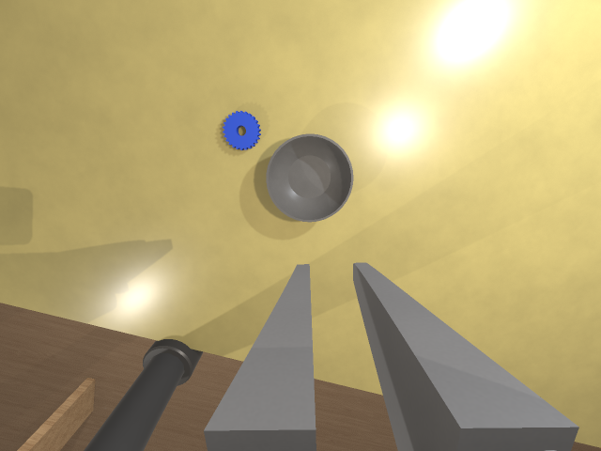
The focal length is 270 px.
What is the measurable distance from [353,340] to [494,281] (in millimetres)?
252

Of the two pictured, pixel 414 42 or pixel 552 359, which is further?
pixel 552 359

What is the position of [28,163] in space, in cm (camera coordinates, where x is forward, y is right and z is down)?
(40.0, -41.0, -9.3)

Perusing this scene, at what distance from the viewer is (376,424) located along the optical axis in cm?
171.0

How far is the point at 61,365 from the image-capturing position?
1.64m

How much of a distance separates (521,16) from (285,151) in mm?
341

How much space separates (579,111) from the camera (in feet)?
1.18

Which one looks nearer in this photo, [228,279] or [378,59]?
[378,59]

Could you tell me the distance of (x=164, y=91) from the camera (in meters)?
0.37

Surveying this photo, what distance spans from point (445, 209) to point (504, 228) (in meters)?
0.10

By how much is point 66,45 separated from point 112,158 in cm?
15.0

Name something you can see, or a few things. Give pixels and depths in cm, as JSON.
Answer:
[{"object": "gear", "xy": [236, 125], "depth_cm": 36.6}, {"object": "bowl", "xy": [309, 178], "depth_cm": 39.1}]

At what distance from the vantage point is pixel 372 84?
358 millimetres

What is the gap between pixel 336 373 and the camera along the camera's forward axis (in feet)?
1.61

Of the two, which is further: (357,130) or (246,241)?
(246,241)

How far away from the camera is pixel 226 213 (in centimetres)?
41.3

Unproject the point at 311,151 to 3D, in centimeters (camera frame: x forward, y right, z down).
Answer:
(37.7, 1.5, -10.5)

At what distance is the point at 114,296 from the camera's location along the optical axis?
1.505ft
